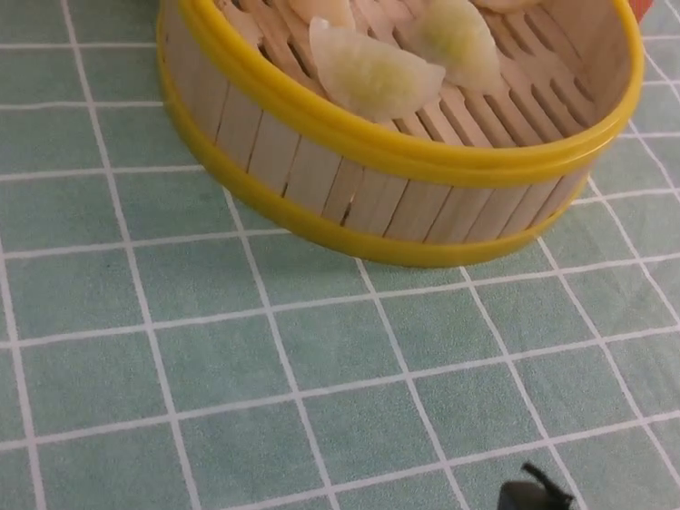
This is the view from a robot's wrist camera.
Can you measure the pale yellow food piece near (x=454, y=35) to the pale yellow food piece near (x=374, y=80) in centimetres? Somewhere around 6.8 centimetres.
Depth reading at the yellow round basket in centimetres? 31.6 centimetres from the camera.
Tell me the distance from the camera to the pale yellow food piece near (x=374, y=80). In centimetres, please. 34.8 centimetres, roughly.
